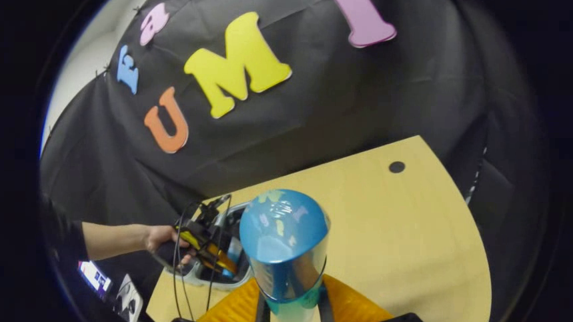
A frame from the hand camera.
So is the surface at (389, 263) further from the camera than 16 cm, would you say? (yes/no)
Answer: Yes
Quick one: depth of the blue-capped bottle at (284, 249)? I need it in cm. Round it.
Answer: 7
Now find how far the wooden counter at (412, 236) is from the blue-capped bottle at (284, 249). I need it in cm. Round it.
Answer: 42
Is distance camera to the wooden counter at (412, 236) smaller than 76 cm? (yes/no)
Answer: Yes
What distance separates the surface at (395, 168) from the camera? I need it in cm. Round it.
Answer: 57
In this picture, how far from the camera is the surface at (235, 194)? I need it in cm. Round it.
Answer: 93
depth from camera for the surface at (233, 277)
I need it in cm. Round it.
Answer: 45
